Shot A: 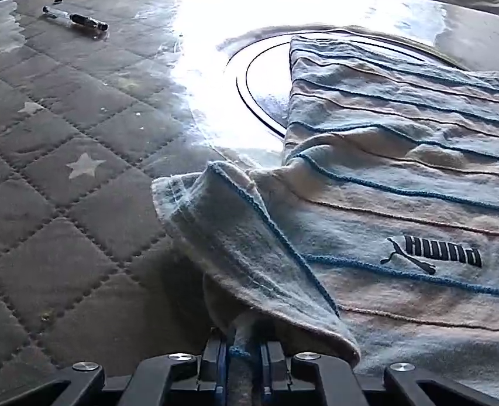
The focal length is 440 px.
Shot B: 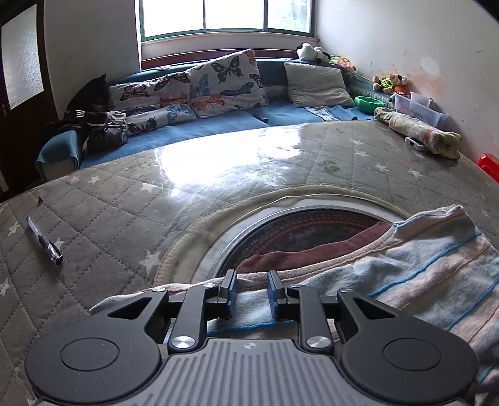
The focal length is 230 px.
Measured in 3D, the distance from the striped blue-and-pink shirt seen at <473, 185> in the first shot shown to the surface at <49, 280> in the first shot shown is 25.5 cm.
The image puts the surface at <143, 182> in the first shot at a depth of 24.3 cm.
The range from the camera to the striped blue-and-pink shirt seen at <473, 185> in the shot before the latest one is 25.6 cm.
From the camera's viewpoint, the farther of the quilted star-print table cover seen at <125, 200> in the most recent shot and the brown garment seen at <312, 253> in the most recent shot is the quilted star-print table cover.
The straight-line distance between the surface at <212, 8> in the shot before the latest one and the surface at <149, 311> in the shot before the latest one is 41.2 cm.
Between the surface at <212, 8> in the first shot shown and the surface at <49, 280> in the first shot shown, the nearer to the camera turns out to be the surface at <49, 280> in the first shot shown.
